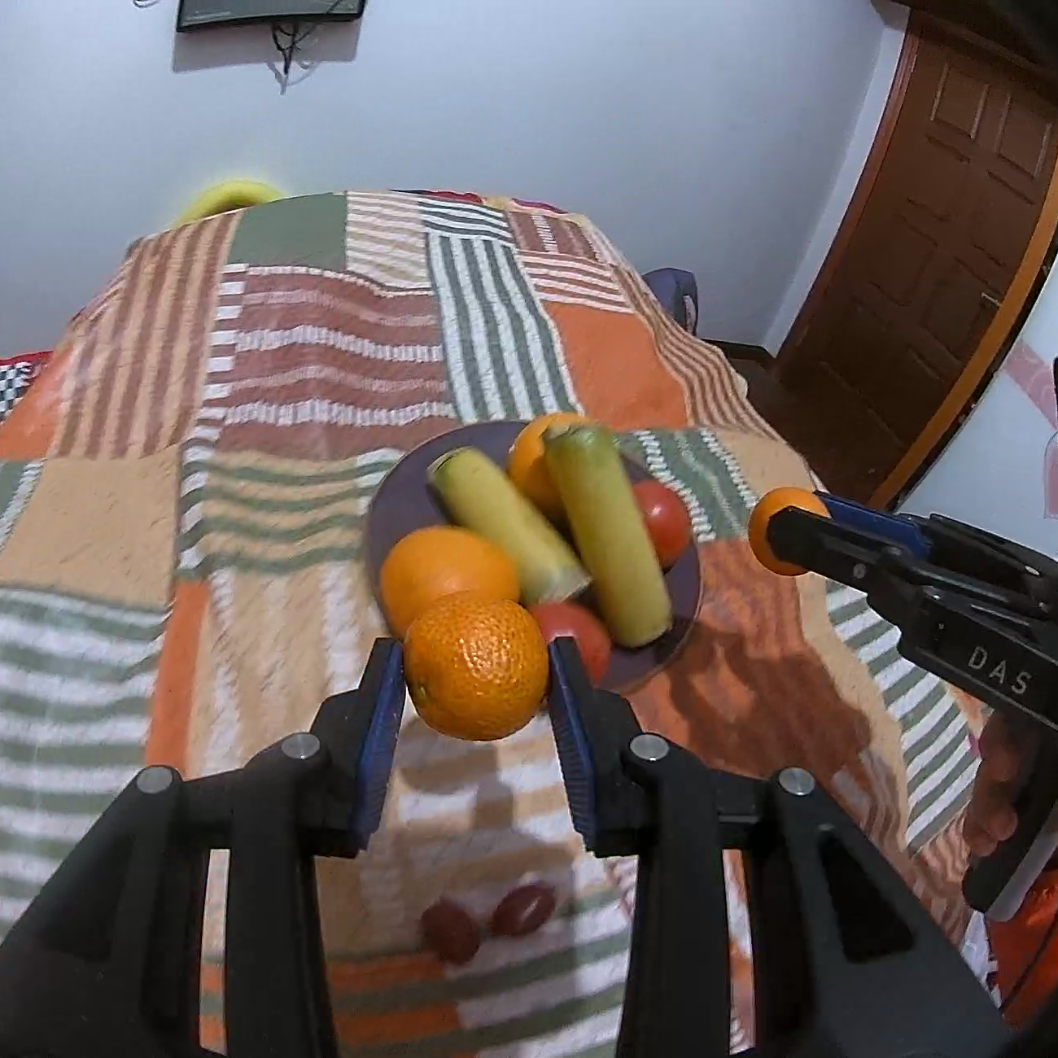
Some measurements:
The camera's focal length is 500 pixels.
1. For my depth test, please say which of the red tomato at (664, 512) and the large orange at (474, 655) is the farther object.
The red tomato
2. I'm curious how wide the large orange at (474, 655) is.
3.3 centimetres
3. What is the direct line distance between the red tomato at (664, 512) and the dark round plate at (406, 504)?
14.3 centimetres
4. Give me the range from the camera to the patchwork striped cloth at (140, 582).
22.9 centimetres
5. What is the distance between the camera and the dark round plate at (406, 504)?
28.1 centimetres
